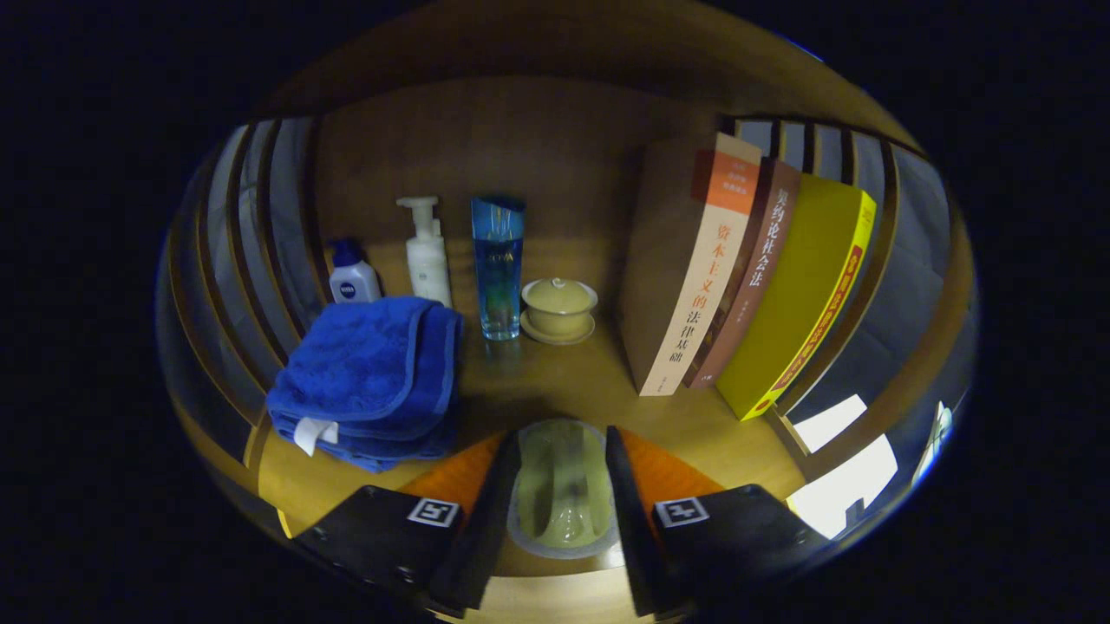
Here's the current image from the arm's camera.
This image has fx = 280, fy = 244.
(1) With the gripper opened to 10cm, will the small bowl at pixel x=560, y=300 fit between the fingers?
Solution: yes
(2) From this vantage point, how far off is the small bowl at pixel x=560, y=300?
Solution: 327mm
